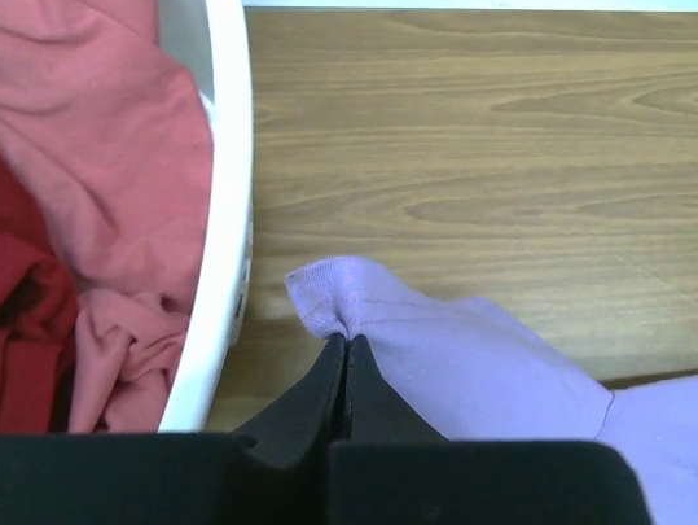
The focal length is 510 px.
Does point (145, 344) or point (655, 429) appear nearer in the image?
point (145, 344)

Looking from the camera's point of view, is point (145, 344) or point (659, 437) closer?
point (145, 344)

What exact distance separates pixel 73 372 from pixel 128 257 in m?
0.057

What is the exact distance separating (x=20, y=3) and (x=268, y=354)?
0.212 metres

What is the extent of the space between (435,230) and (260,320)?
125 millimetres

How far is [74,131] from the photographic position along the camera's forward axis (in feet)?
0.815

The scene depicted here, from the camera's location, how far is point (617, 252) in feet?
1.062

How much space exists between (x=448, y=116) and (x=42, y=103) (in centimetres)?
23.0

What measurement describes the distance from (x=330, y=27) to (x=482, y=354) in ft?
0.776

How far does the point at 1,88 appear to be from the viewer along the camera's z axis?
236 millimetres

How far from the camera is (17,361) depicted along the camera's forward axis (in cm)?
20.2

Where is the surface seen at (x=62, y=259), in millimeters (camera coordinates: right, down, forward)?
(-137, -1, 246)

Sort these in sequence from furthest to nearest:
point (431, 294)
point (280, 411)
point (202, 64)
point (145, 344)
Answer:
point (431, 294), point (202, 64), point (145, 344), point (280, 411)

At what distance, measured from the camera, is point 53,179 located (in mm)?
247

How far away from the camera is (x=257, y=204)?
1.075ft

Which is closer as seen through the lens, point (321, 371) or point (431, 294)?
point (321, 371)

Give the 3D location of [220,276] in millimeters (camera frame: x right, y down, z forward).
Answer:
(-40, 5, 159)

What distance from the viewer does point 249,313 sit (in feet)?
1.040

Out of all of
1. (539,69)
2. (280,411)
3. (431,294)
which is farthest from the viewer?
(539,69)

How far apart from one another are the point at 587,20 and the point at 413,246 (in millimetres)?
201

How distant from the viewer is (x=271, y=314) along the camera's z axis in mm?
317

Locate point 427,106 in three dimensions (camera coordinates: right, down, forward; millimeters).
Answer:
(52, -103, 338)

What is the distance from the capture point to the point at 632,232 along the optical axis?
0.326 metres
